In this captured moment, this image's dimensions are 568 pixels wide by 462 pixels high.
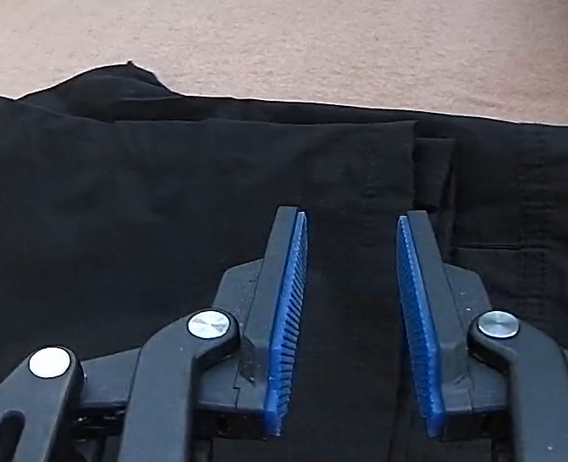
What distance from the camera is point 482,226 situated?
173 mm

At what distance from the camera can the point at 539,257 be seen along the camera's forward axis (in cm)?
16.3

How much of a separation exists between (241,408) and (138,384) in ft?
0.050

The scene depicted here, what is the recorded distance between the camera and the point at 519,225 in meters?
0.165

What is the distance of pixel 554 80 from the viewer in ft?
0.651

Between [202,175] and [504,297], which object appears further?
[202,175]

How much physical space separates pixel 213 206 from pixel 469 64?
0.428 feet

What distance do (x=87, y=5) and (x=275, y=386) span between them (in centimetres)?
37.3

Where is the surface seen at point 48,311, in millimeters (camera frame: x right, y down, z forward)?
(-114, 45, 237)

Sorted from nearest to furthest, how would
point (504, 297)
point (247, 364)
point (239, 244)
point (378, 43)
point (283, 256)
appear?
point (247, 364) → point (283, 256) → point (504, 297) → point (239, 244) → point (378, 43)

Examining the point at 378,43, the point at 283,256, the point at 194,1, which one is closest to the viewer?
the point at 283,256

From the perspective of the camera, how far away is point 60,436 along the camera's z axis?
0.065 m

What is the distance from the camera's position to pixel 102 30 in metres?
0.334

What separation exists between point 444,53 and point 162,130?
136 millimetres

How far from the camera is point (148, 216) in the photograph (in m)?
0.228

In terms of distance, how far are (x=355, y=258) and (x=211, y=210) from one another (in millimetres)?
66

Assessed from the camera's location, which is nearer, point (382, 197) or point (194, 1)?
point (382, 197)

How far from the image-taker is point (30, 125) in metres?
0.268

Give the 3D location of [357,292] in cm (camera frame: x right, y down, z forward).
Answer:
(2.5, 2.2, 18.2)

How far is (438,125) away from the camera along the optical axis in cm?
17.7

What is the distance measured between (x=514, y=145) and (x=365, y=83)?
3.61 inches

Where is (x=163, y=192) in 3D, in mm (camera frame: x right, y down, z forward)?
(-53, -16, 227)

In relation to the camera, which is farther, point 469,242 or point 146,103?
point 146,103
